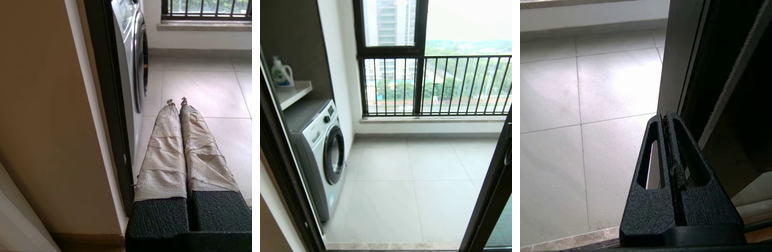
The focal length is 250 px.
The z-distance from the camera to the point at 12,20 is 17.6 inches.
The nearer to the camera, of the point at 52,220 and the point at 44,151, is the point at 44,151.
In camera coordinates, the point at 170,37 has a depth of 81.7 inches.
